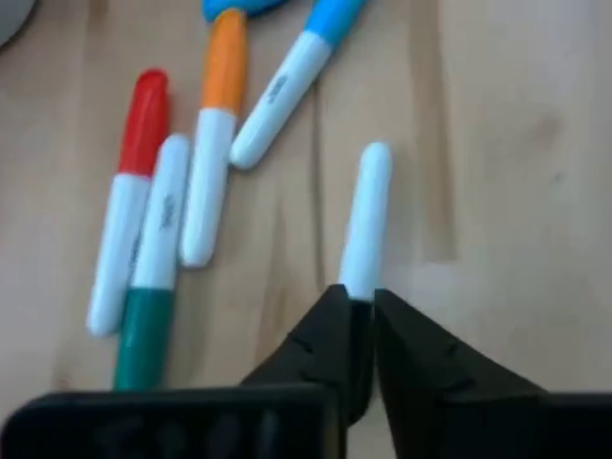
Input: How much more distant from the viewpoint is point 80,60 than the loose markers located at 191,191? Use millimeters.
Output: Around 25 millimetres, I think.
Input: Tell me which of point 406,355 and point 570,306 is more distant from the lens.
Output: It would be point 570,306.
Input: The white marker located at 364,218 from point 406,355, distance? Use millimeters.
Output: The distance is about 51 millimetres.
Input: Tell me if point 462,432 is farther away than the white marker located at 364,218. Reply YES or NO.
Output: NO
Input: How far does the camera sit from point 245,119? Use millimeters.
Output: Approximately 141 millimetres.
